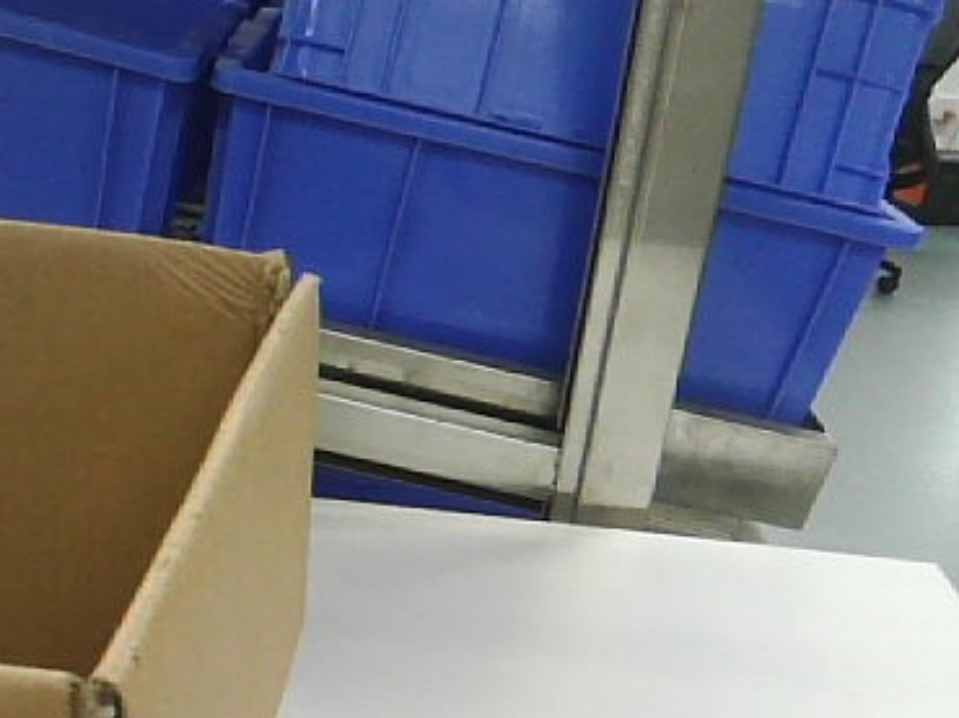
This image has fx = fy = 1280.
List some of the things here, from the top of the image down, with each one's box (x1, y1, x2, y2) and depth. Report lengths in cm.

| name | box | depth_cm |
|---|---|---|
| blue plastic crate | [205, 16, 920, 423] | 85.0 |
| blue plastic crate | [311, 461, 542, 518] | 89.7 |

